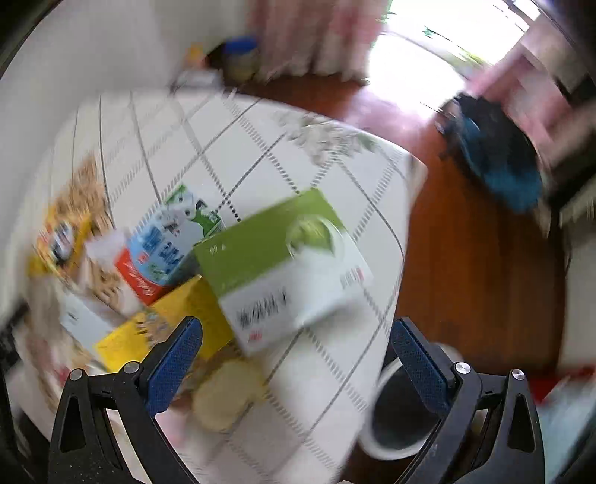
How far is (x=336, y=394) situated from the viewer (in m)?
0.157

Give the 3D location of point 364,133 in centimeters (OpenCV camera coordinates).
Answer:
(7.2, -12.7, 21.5)

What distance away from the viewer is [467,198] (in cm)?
75.5

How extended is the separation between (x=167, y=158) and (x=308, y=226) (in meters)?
0.161

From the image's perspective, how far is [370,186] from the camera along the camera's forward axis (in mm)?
201

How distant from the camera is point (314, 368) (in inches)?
6.30

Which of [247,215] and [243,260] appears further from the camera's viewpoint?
[247,215]

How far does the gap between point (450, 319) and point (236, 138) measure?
31.22 inches

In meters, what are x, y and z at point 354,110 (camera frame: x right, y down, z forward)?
(0.226, -0.566, 0.770)

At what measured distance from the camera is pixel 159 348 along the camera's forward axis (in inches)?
2.91

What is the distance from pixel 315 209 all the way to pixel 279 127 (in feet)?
0.410

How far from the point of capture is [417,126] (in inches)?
31.79

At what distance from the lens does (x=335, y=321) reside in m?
0.170

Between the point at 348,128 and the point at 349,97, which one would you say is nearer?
the point at 348,128

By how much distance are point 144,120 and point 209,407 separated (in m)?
0.295

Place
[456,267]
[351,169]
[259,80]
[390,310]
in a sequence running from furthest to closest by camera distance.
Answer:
[259,80] > [456,267] > [351,169] > [390,310]

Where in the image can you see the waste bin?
[376, 439]

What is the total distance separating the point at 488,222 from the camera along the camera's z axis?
74.8 centimetres
